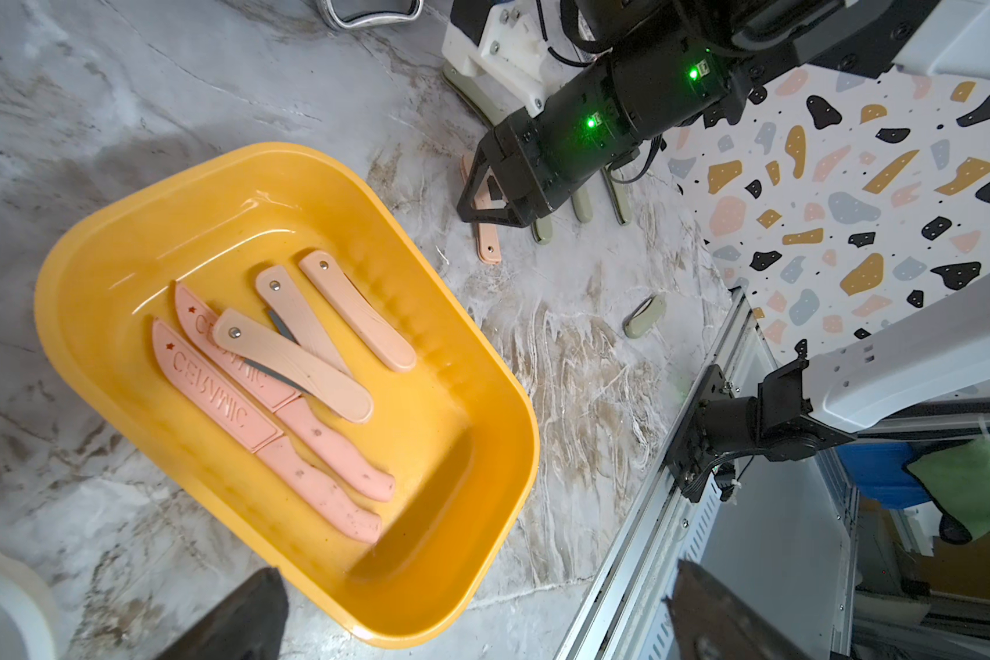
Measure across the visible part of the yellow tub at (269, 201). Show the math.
Actual span ~ 16.1 cm
Edge pixels: (195, 498), (418, 251)
Apparent span = sqrt((418 - 195)**2 + (498 - 251)**2) = 333 px
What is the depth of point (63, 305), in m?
0.152
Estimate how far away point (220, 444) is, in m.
0.218
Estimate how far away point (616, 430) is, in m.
0.423
